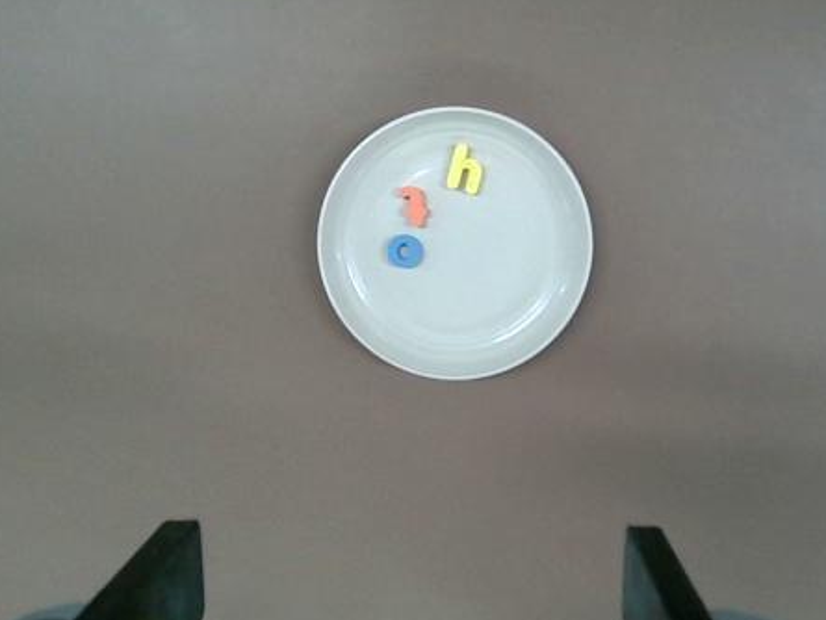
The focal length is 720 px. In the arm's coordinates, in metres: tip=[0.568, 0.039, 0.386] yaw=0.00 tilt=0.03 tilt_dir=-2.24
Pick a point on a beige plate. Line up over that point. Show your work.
Beige plate: at (481, 305)
Spot straight below the gripper: (456, 288)
Gap right in the image ≈ 0.019 m
Gap up in the image ≈ -0.013 m
Image right, in the arm's axes = (cos(yaw), sin(yaw)) = (cos(0.00), sin(0.00)) = (1.000, 0.000)
Image up, in the arm's axes = (-sin(yaw), cos(yaw)) = (0.000, 1.000)
Move = gap right × image right + gap up × image up = 0.019 × (1.000, 0.000) + (-0.013) × (0.000, 1.000) = (0.019, -0.013) m
New position = tip + move = (0.568, 0.039) + (0.019, -0.013) = (0.587, 0.026) m
Distance to move = √(0.019² + (-0.013)²) = 0.023 m
Lined up already (within 0.02 m)? 0.023 ≥ 0.02, so no
